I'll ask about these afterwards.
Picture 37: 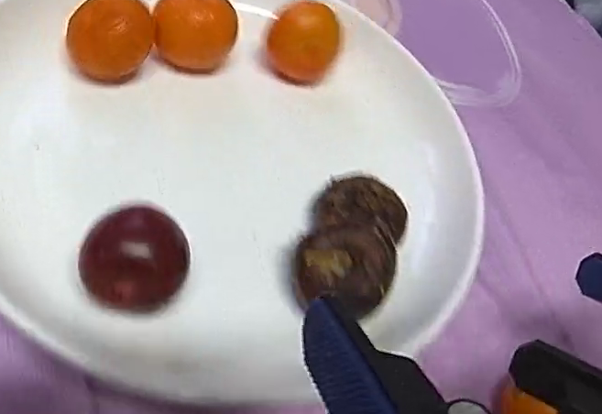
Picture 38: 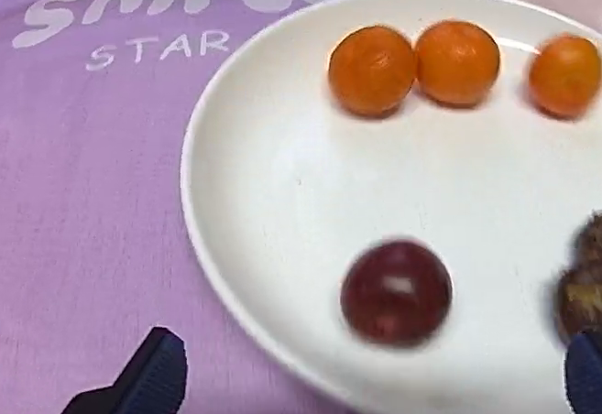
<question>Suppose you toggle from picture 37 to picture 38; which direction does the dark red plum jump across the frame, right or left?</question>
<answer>Right.</answer>
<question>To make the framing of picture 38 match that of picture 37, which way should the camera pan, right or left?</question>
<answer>Right.</answer>
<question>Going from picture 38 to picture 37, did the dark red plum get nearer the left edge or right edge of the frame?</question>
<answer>Left edge.</answer>
